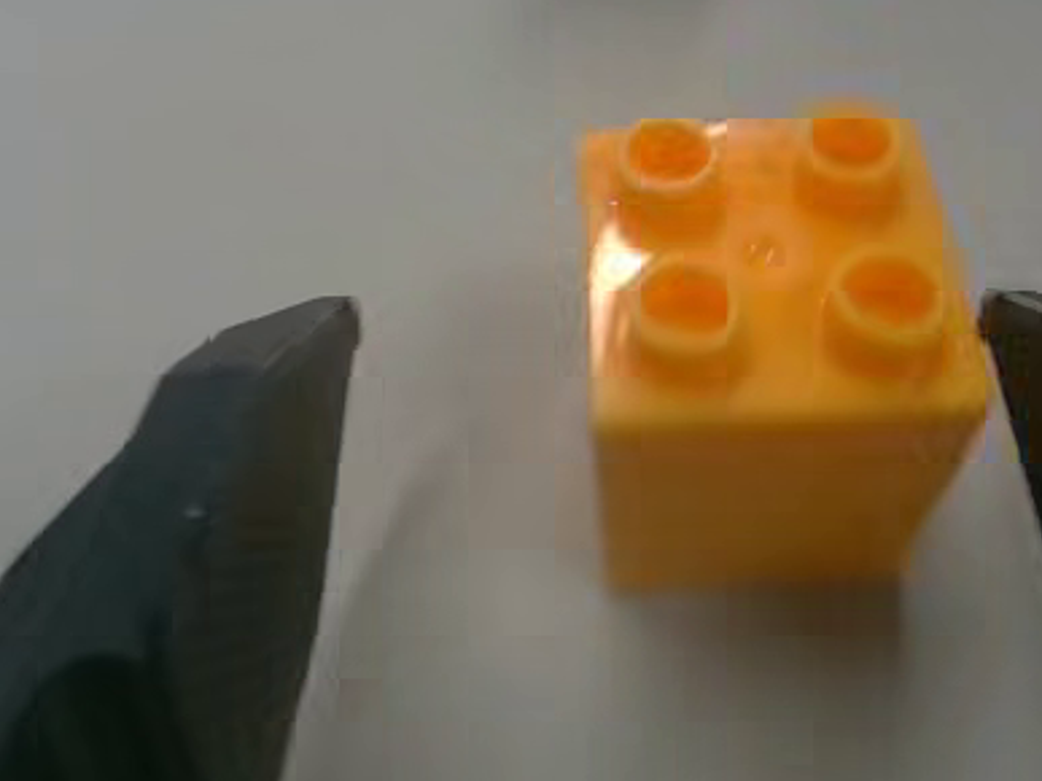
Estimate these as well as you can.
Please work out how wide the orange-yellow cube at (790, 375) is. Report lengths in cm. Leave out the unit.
3.0
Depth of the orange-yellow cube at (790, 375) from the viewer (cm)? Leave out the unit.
8.2
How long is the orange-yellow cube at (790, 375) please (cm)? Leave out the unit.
4.3
